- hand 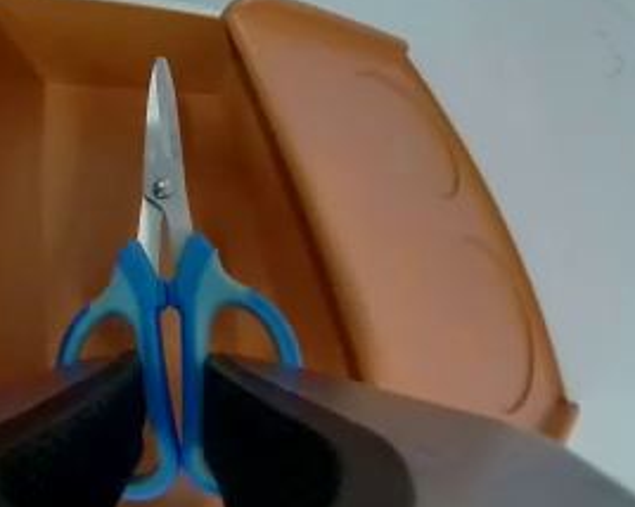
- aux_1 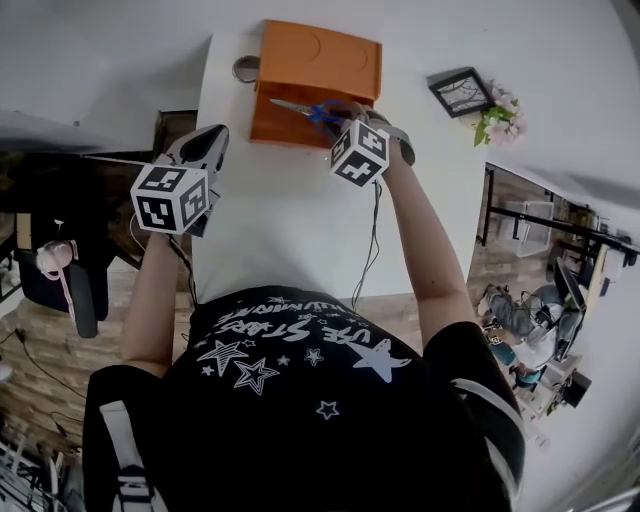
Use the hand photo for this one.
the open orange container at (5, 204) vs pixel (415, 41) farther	Pixel (415, 41)
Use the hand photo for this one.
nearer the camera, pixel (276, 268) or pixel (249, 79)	Pixel (249, 79)
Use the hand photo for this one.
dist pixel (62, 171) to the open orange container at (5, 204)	3.2 centimeters
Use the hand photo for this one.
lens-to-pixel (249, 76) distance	16.7 centimeters
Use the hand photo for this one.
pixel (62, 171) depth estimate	13.4 centimeters
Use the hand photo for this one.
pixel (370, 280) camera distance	16.8 centimeters
